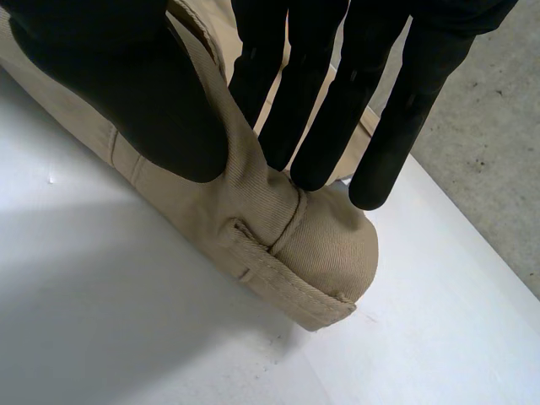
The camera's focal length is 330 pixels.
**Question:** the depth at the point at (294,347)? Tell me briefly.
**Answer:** The distance between the lens and the point at (294,347) is 6.2 inches.

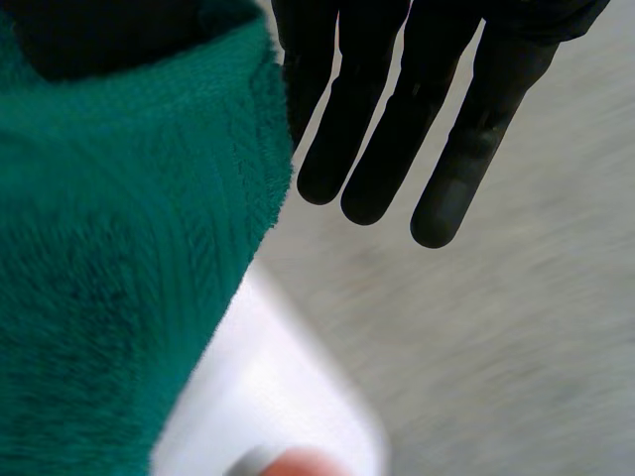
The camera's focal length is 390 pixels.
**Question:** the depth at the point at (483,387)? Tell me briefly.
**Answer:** The distance between the lens and the point at (483,387) is 22.1 inches.

